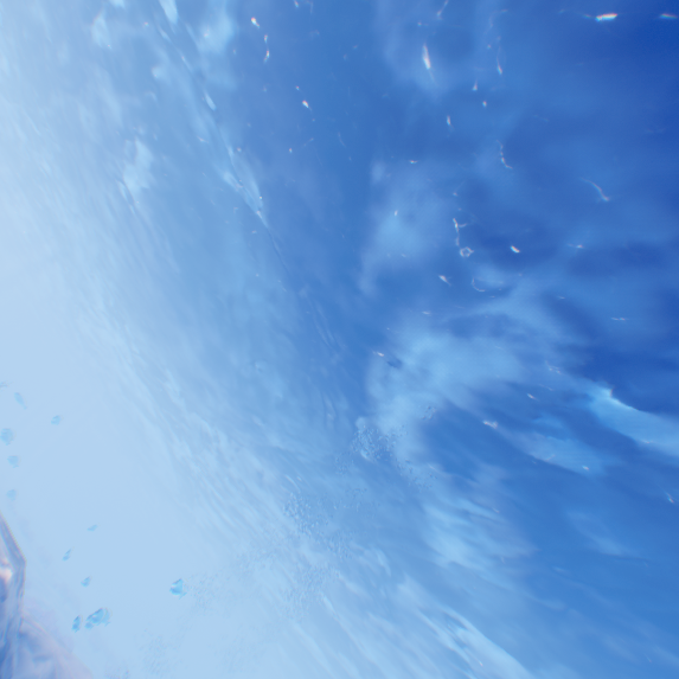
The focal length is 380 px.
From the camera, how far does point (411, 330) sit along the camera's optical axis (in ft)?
37.2

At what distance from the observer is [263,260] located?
585 inches

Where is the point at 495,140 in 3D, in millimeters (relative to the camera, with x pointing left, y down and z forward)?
(-3218, -4106, 7639)

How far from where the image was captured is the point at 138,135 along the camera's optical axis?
1731 cm

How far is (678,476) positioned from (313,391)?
11.9 meters

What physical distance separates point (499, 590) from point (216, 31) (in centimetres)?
2095

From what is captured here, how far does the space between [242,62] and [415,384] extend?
11270 mm

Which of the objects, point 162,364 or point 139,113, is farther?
point 162,364

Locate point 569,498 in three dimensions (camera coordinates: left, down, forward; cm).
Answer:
(-613, 421, 1020)

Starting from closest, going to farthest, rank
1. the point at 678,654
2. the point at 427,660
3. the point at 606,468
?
the point at 606,468, the point at 678,654, the point at 427,660

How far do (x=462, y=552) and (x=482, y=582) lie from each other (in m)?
1.27

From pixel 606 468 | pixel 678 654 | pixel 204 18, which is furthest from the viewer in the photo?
pixel 204 18

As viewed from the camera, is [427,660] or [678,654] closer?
[678,654]

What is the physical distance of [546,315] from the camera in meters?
8.50

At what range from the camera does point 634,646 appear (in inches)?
429

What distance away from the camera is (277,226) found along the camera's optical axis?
1343cm

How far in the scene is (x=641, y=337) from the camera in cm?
746

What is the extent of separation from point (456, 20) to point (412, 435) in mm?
11406

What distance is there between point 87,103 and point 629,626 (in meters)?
30.5

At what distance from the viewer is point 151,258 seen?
22420 mm

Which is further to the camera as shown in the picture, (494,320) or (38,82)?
(38,82)

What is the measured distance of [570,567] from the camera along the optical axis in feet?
36.7

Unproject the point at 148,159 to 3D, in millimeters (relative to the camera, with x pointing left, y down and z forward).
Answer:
(8946, -8472, 17571)
